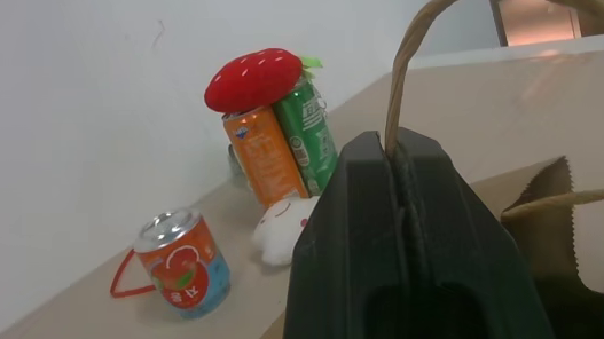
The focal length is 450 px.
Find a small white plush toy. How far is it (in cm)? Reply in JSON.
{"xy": [277, 233], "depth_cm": 44.8}
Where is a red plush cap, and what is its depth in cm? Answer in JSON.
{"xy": [259, 78], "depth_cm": 48.7}
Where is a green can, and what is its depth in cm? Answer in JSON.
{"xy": [300, 115], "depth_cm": 52.8}
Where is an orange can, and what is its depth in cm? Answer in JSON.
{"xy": [255, 132], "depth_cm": 50.0}
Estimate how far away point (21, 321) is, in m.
0.541
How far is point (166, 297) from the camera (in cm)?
42.0
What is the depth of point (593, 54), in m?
0.708
